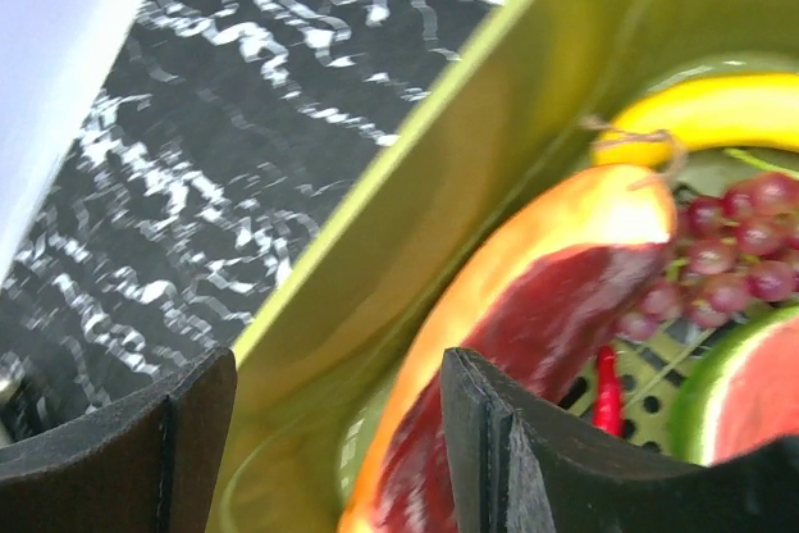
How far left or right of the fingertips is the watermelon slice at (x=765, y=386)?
18.0 cm right
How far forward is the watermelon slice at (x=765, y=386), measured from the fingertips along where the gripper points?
3.6 cm
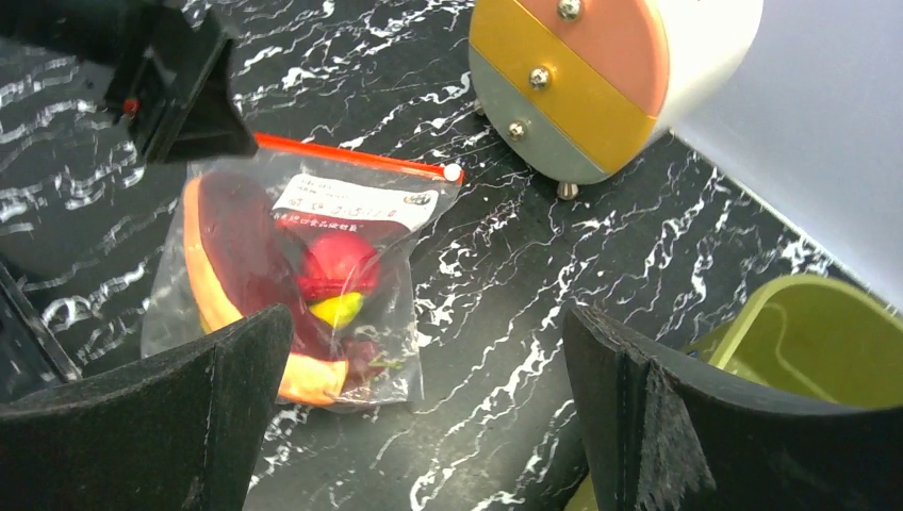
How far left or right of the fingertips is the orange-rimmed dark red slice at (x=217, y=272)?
18.2 cm left
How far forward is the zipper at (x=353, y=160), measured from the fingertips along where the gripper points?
28.5 cm
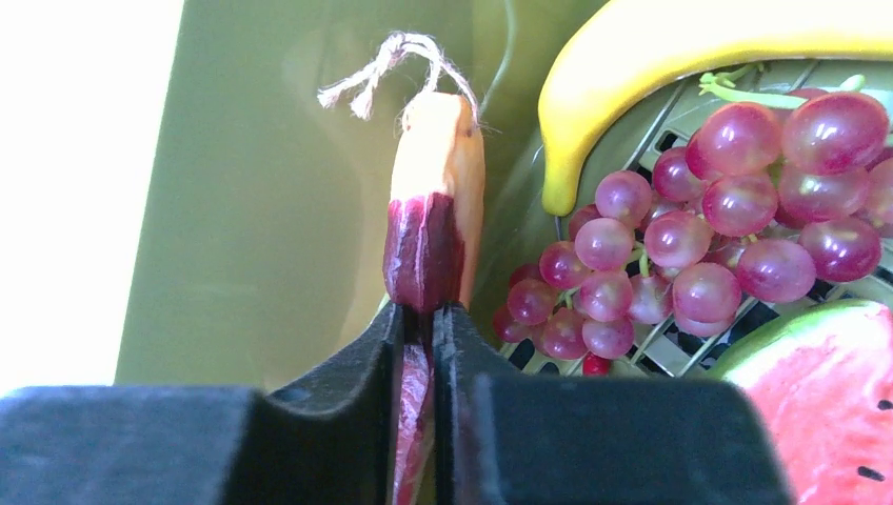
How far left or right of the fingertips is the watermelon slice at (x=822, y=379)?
10.8 cm right
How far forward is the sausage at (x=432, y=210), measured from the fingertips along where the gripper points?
0.8 cm
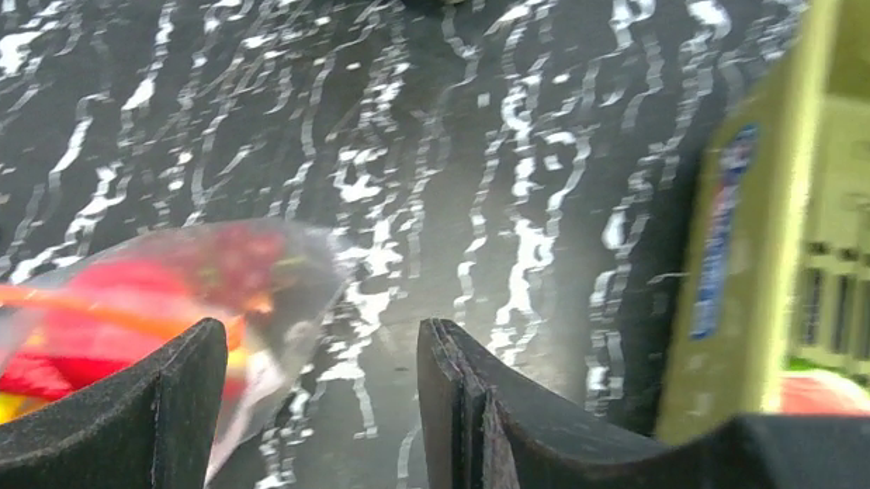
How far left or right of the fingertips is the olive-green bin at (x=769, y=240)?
18.3 cm right
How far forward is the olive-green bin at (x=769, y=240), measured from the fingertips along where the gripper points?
8.2 cm
